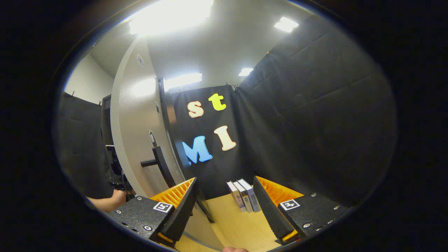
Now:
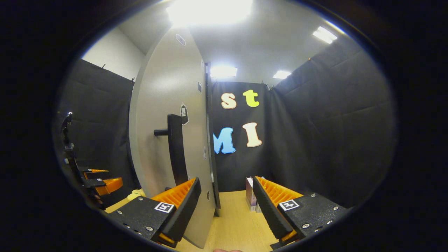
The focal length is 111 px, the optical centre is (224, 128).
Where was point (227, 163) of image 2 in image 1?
[207, 170]
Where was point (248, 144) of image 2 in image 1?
[223, 148]
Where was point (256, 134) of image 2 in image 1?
[229, 136]
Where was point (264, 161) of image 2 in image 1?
[243, 161]
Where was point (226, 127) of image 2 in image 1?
[198, 136]
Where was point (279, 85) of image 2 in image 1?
[243, 84]
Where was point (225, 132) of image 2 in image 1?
[198, 140]
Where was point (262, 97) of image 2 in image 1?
[228, 98]
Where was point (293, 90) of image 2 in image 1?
[256, 86]
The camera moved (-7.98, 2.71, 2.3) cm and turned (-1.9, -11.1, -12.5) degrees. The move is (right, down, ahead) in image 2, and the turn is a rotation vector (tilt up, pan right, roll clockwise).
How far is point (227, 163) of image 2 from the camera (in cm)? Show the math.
In image 1: (207, 170)
Lens distortion: too large to triangulate
Depth by eye ≈ 96.5 cm
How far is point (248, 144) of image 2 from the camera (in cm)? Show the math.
In image 1: (223, 148)
Lens distortion: small
With the camera's turn undone = (223, 148) rotated by (1.9, 11.1, 12.5) degrees = (241, 146)
Disparity in x = 241 - 248 = -7 px, too small to triangulate
Depth by eye ≈ 107.9 cm
